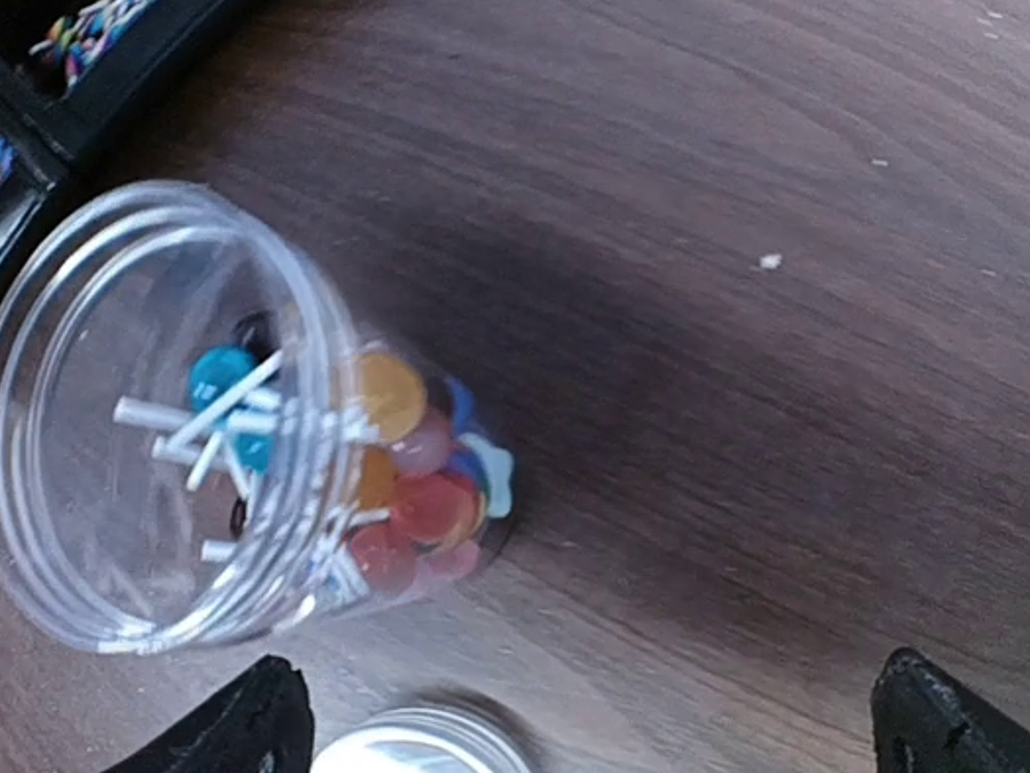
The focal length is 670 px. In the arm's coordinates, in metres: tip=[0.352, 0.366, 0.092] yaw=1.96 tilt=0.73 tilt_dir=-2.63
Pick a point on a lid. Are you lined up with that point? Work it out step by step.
Lid: pixel (417, 764)
Going straight down, the gripper lands at: (621, 639)
Gap right in the picture ≈ -0.057 m
Gap up in the picture ≈ -0.039 m
Picture right, in the arm's axes = (cos(yaw), sin(yaw)) = (cos(1.96), sin(1.96)) = (-0.379, 0.925)
Picture up, in the arm's axes = (-sin(yaw), cos(yaw)) = (-0.925, -0.379)
Move = gap right × picture right + gap up × picture up = -0.057 × (-0.379, 0.925) + (-0.039) × (-0.925, -0.379) = (0.058, -0.038) m
Goal = tip + move = (0.352, 0.366) + (0.058, -0.038) = (0.410, 0.328) m
Distance to move = √(0.058² + (-0.038)²) = 0.069 m
Lined up (within 0.02 m)? 0.069 ≥ 0.02, so no
